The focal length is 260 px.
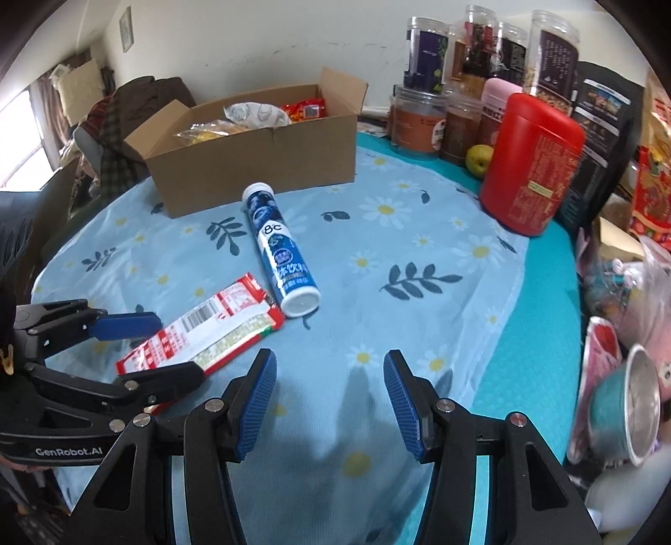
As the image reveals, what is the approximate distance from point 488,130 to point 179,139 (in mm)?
461

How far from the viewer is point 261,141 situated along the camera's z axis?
8.55 inches

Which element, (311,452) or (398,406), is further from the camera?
(311,452)

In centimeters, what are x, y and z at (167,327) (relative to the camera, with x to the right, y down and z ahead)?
(-12.1, 3.1, 16.2)

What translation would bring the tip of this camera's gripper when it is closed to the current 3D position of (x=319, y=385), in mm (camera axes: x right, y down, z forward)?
(-8, 23, 18)

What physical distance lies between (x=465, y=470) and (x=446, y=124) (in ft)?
1.369

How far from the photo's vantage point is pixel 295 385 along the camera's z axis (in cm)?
14.7

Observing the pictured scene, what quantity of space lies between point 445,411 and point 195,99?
4.480 feet

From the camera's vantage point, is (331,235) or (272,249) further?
(331,235)

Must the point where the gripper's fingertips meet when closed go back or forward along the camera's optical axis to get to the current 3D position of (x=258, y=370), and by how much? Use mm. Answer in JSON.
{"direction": "back", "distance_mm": 31}

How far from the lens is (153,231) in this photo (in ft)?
0.815

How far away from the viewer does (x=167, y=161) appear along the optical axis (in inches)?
8.01

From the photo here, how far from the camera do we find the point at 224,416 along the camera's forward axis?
0.227ft

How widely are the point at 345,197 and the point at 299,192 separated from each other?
0.175 feet

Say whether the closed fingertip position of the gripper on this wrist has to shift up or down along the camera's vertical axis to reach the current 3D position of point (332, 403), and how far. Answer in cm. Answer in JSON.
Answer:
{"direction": "down", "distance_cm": 3.1}

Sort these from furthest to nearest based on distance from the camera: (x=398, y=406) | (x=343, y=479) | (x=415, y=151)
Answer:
(x=415, y=151) > (x=343, y=479) > (x=398, y=406)

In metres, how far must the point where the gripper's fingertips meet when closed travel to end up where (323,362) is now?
0.029

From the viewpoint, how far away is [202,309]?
0.563 ft

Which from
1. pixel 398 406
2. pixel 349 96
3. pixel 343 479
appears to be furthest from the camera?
pixel 349 96

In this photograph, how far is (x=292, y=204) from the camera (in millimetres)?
260

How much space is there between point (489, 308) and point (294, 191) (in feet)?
0.752

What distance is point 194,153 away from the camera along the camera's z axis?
20.7 cm

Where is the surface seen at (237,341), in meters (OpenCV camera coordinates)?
(-0.060, 0.036, 0.157)

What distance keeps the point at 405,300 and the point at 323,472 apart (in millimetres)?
128

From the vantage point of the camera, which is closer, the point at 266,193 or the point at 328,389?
the point at 328,389

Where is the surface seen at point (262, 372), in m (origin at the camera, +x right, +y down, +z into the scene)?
(-0.028, 0.035, 0.098)

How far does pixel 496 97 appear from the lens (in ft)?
0.792
